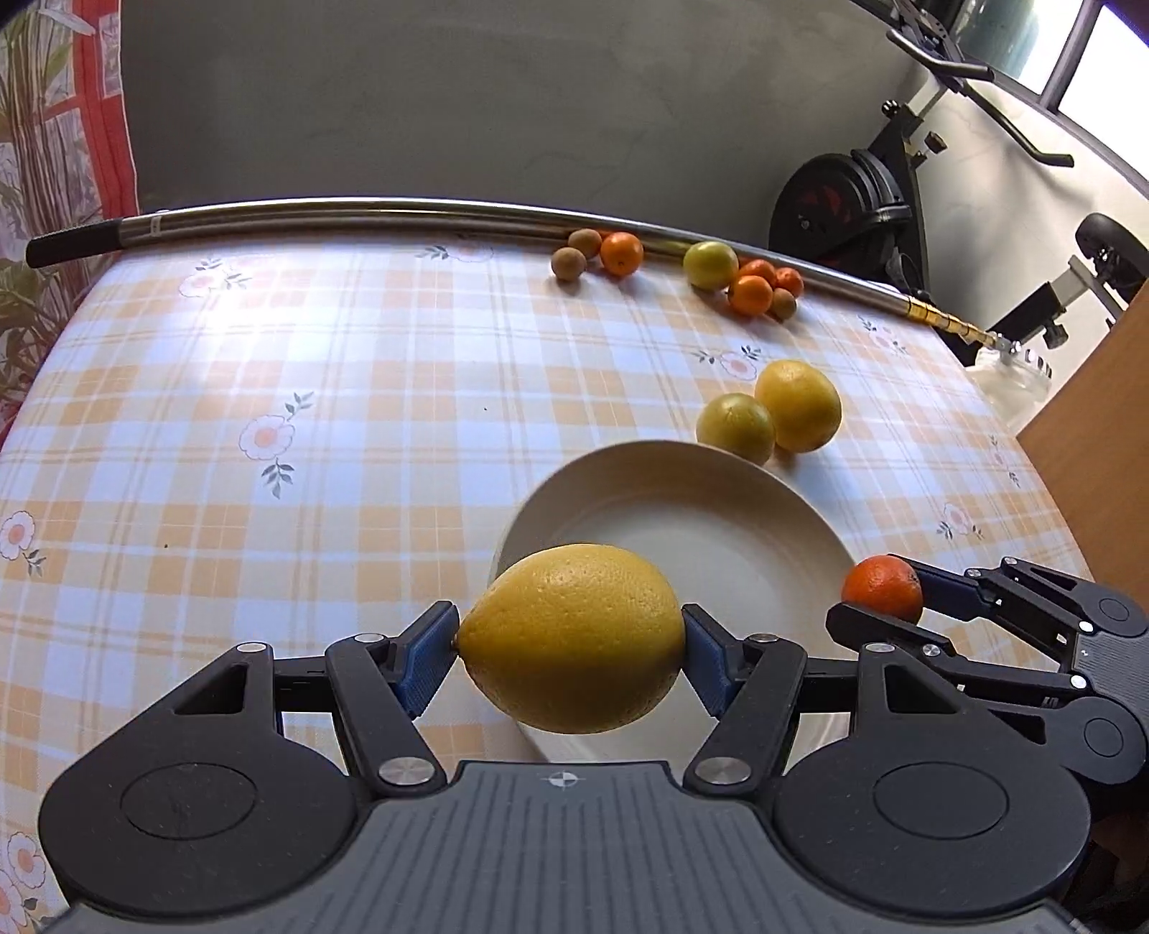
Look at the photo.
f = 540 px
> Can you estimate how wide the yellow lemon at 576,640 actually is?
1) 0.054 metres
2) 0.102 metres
1) 0.054 metres
